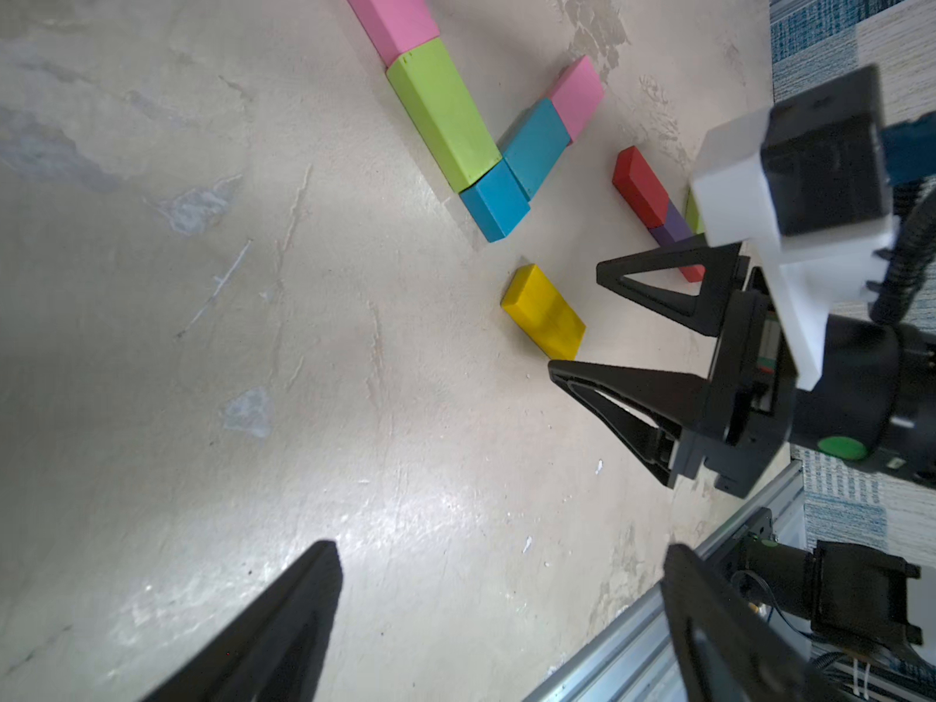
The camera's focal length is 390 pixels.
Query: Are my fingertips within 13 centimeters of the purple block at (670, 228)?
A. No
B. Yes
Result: A.
